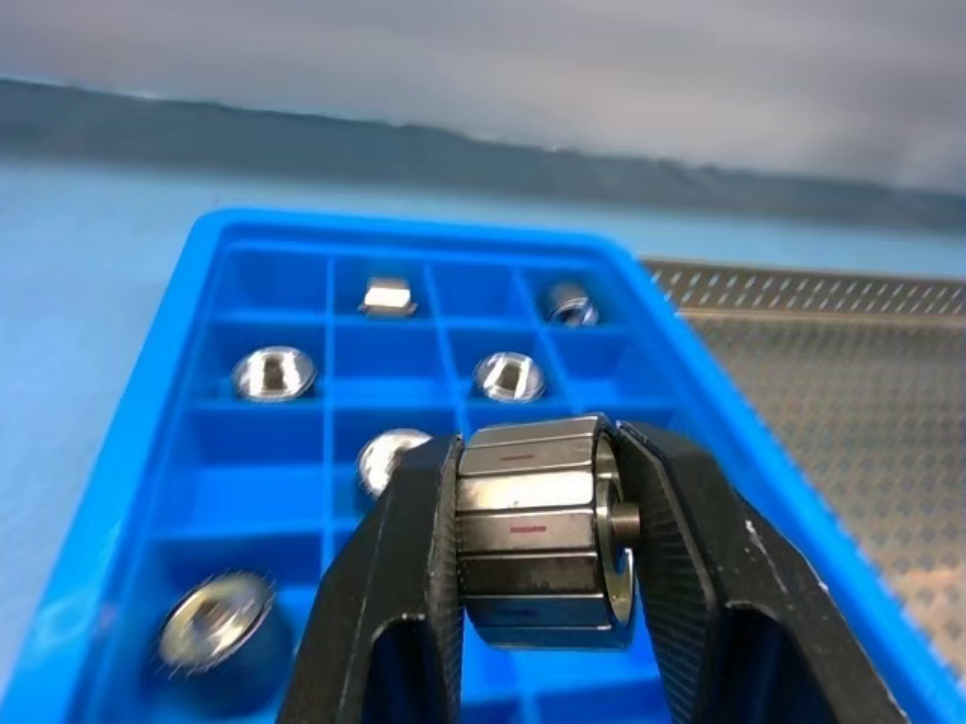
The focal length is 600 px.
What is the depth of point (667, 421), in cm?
26.5
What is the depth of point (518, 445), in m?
0.092
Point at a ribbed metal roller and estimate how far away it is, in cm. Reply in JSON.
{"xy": [548, 528], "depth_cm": 8.0}
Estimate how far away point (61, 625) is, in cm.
12.5
